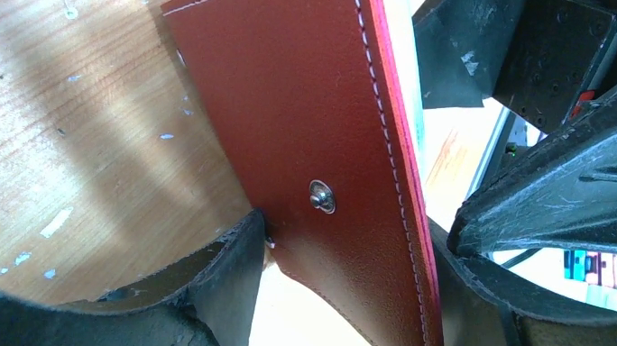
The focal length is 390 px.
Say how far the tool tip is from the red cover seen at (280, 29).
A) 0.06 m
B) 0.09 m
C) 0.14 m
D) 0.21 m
B) 0.09 m
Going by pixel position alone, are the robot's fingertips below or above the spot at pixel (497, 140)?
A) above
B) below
B) below
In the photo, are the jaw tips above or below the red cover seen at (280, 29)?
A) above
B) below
B) below
